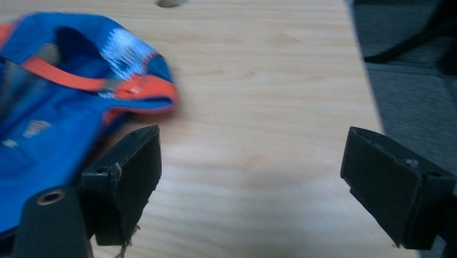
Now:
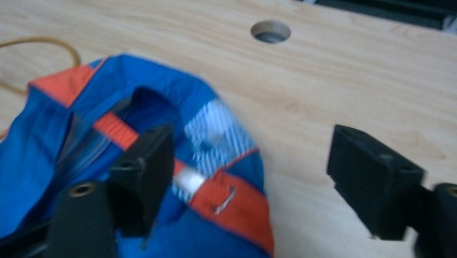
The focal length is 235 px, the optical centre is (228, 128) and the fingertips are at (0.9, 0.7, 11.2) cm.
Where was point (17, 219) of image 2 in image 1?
out of view
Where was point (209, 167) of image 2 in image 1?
[129, 76]
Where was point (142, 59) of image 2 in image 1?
[57, 13]
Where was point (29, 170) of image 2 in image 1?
out of view
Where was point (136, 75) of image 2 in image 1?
[52, 23]
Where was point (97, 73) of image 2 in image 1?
[19, 27]
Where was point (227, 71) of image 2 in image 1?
[138, 29]
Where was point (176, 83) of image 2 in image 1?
[86, 22]
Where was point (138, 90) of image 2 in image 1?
[56, 33]
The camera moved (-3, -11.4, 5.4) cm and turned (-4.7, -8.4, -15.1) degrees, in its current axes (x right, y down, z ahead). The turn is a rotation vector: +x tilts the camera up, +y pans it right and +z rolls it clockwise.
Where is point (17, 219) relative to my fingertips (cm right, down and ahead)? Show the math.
Match in image 1: out of view, so can't triangulate
Depth by eye ≈ 16.3 cm
Right of the camera = (x - centre x) * depth / focal length = (17 - 228) * 16.3 / 235 = -14.6 cm
Down from the camera = (y - centre y) * depth / focal length = (219 - 128) * 16.3 / 235 = 6.3 cm
From the fingertips = (right, down, depth) - fingertips = (-14.6, 6.3, 16.3) - (0.9, 0.7, 11.2) = (-15.5, 5.6, 5.1) cm
Would the fingertips close on that exact spot? no
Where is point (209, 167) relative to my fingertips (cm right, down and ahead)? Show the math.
Match in image 1: (129, 76)
Lens distortion: small
Corrected for the turn = (129, 76) rotated by (4.7, 8.4, 15.1) degrees = (184, 39)
Shift in y = 39 - 167 = -128 px
Pixels from centre = 39 - 128 = -89 px
Depth = (focal length * move down - pixels from centre * move ahead) / shift = (235 * (-11.4) - (-89) * 5.4) / (-128) = (-2679 - (-480.6)) / (-128) = -2198.4 / (-128) = 17.2 cm
Right of the camera = (x - centre x) * depth / focal length = (209 - 228) * 17.2 / 235 = -1.4 cm
Down from the camera = (y - centre y) * depth / focal length = (167 - 128) * 17.2 / 235 = 2.9 cm
From the fingertips = (right, down, depth) - fingertips = (-1.4, 2.9, 17.2) - (0.9, 0.7, 11.2) = (-2.3, 2.2, 6.0) cm
Would the fingertips close on that exact spot? no
